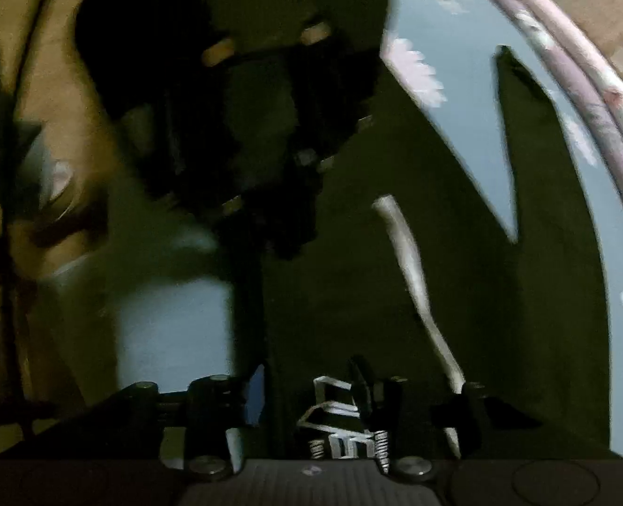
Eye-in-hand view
- depth at point column 127, row 340: 14.3cm
- range to point column 479, row 319: 23.6cm
- camera-to-point column 226, row 4 distance: 8.5cm
- dist point column 48, row 177 to point column 578, row 387: 77.9cm
